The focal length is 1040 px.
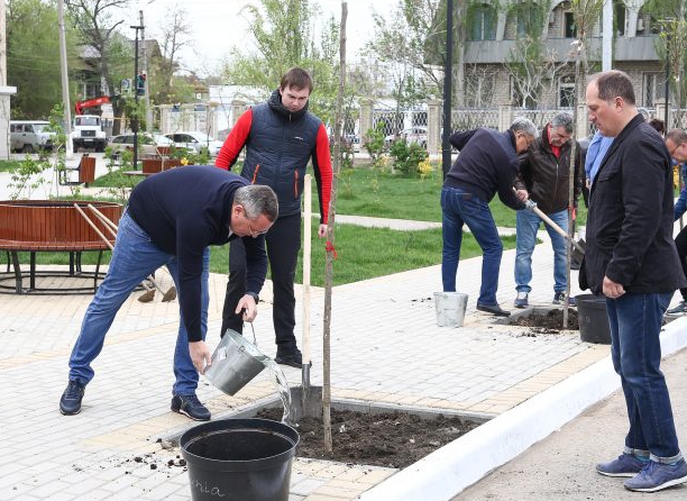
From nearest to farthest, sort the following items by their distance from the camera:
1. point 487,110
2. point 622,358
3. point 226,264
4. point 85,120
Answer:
point 622,358
point 226,264
point 487,110
point 85,120

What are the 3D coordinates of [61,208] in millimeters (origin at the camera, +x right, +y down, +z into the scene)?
(-2796, -417, 10321)

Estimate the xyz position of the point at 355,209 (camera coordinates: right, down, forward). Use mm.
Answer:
(241, -840, 21428)

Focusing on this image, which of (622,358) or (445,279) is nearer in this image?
(622,358)

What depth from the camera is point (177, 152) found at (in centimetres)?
2062

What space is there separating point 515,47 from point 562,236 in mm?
47763

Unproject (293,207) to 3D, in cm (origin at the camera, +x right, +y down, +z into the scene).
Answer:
(-35, -30, 724)

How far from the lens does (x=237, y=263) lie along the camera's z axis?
6.94 m

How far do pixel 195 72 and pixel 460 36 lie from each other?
2378 cm

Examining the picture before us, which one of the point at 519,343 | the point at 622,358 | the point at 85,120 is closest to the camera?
the point at 622,358

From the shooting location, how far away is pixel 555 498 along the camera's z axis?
16.2 ft

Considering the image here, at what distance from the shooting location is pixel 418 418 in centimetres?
597

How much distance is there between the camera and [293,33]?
2235cm

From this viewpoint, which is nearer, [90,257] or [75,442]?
[75,442]

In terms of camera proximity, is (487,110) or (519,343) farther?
(487,110)

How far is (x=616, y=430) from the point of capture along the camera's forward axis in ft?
20.2

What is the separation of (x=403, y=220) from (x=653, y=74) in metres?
39.2

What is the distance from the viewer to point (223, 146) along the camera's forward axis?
7.21 meters

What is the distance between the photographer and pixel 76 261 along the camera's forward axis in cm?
1189

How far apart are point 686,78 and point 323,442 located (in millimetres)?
46962

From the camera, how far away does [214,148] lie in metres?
45.7

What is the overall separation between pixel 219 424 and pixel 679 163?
6.15m

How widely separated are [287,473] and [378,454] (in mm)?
1115
